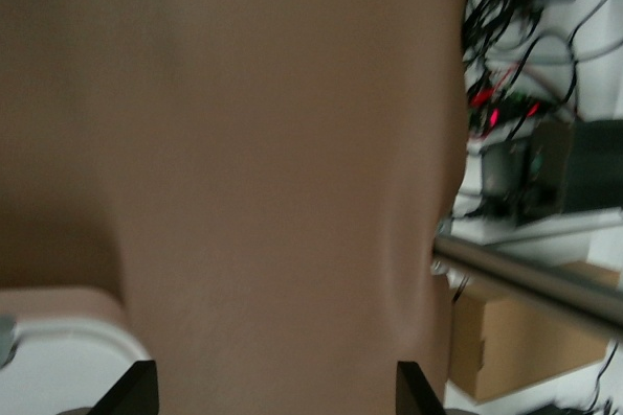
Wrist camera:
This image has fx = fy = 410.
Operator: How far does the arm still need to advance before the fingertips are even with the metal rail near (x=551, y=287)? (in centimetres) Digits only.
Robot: 23.2
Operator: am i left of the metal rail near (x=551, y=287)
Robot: Yes
